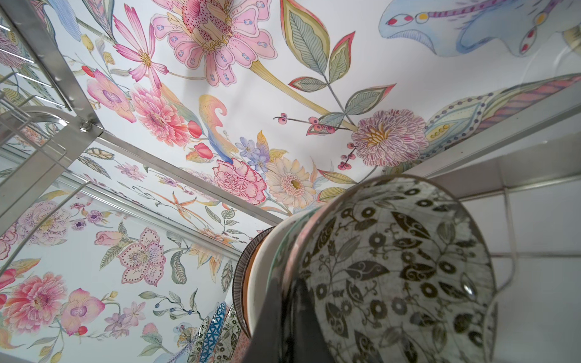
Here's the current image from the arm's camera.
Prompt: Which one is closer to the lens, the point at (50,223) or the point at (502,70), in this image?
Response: the point at (502,70)

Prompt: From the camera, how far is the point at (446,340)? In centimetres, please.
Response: 12.8 cm

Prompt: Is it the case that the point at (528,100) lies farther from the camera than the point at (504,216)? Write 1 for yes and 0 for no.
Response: 1

